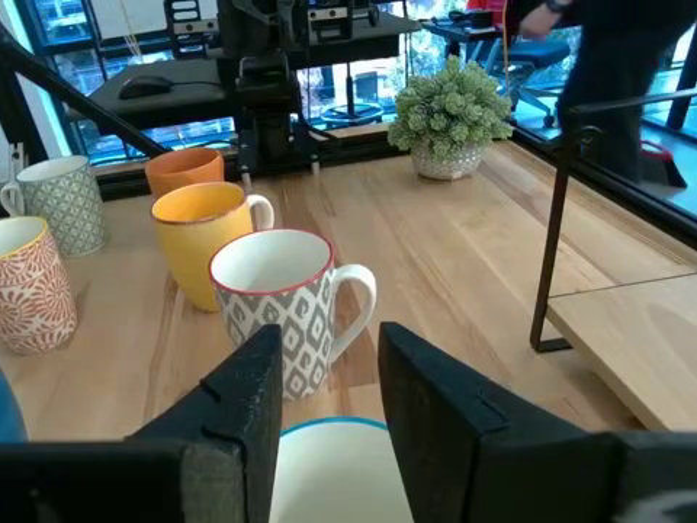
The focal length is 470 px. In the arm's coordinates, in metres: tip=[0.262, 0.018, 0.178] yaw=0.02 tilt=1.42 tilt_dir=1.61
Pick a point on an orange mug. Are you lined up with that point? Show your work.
Orange mug: pixel (183, 173)
Where the gripper would land if lowered vertically: below the picture
Gap right in the picture ~ -0.135 m
Gap up in the picture ~ 0.405 m
Picture right, in the arm's axes = (cos(yaw), sin(yaw)) = (cos(0.02), sin(0.02)) = (1.000, 0.020)
Picture up, in the arm's axes = (-sin(yaw), cos(yaw)) = (-0.020, 1.000)
Move = gap right * picture right + gap up * picture up = -0.135 * (1.000, 0.020) + 0.405 * (-0.020, 1.000) = (-0.143, 0.402) m
Goal = tip + move = (0.262, 0.018) + (-0.143, 0.402) = (0.119, 0.420) m
Distance to move = sqrt((-0.143)**2 + 0.402**2) = 0.427 m
Lined up (within 0.02 m)? 0.427 >= 0.02, so no
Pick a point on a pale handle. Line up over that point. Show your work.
Pale handle: pixel (352, 273)
Where the gripper would land if lowered vertically: below the picture
Gap right in the picture ~ 0.020 m
Gap up in the picture ~ 0.179 m
Picture right, in the arm's axes = (cos(yaw), sin(yaw)) = (cos(0.02), sin(0.02)) = (1.000, 0.020)
Picture up, in the arm's axes = (-sin(yaw), cos(yaw)) = (-0.020, 1.000)
Move = gap right * picture right + gap up * picture up = 0.020 * (1.000, 0.020) + 0.179 * (-0.020, 1.000) = (0.016, 0.179) m
Goal = tip + move = (0.262, 0.018) + (0.016, 0.179) = (0.278, 0.197) m
Distance to move = sqrt(0.016**2 + 0.179**2) = 0.180 m
Lined up before the move (within 0.02 m)? 0.180 >= 0.02, so no
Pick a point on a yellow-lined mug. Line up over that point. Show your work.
Yellow-lined mug: pixel (212, 224)
Where the gripper would land if lowered vertically: below the picture
Gap right in the picture ~ -0.085 m
Gap up in the picture ~ 0.270 m
Picture right, in the arm's axes = (cos(yaw), sin(yaw)) = (cos(0.02), sin(0.02)) = (1.000, 0.020)
Picture up, in the arm's axes = (-sin(yaw), cos(yaw)) = (-0.020, 1.000)
Move = gap right * picture right + gap up * picture up = -0.085 * (1.000, 0.020) + 0.270 * (-0.020, 1.000) = (-0.090, 0.268) m
Goal = tip + move = (0.262, 0.018) + (-0.090, 0.268) = (0.172, 0.286) m
Distance to move = sqrt((-0.090)**2 + 0.268**2) = 0.283 m
Lined up before the move (within 0.02 m)? 0.283 >= 0.02, so no
